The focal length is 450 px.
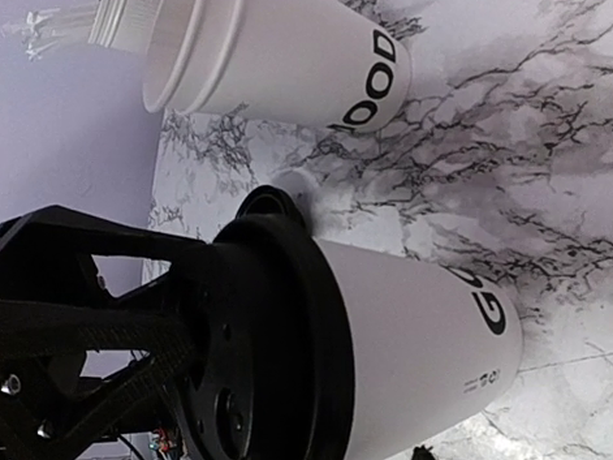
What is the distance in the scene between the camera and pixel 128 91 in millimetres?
689

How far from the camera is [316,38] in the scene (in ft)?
0.63

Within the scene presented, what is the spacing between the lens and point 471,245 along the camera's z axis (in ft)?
0.63

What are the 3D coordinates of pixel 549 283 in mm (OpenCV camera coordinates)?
(95, 20, 158)

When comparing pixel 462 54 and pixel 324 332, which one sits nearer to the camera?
pixel 324 332

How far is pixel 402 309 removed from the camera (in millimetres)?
120

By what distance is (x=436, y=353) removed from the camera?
12.2 centimetres

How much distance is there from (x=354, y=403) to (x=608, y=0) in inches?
7.07

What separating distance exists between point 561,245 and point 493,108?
0.07 meters

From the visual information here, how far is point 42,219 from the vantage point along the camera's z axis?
166 mm

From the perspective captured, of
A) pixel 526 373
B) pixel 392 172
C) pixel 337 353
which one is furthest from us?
pixel 392 172

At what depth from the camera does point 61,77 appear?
62.9 cm

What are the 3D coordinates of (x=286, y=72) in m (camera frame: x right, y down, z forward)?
(-0.009, -0.070, 0.192)

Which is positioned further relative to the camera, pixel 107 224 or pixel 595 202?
pixel 107 224

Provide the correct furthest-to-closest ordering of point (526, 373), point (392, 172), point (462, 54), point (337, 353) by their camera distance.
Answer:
point (392, 172) → point (462, 54) → point (526, 373) → point (337, 353)

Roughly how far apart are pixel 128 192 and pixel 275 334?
26.57 inches

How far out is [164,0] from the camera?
8.52 inches

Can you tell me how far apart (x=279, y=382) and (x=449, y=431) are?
0.13 meters

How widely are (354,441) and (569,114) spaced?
146 mm

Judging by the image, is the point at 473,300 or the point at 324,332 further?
the point at 473,300

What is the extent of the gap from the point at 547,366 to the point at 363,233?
130mm

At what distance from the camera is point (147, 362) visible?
0.13 meters

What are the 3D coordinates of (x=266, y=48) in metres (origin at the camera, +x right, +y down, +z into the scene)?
(-0.018, -0.076, 0.179)
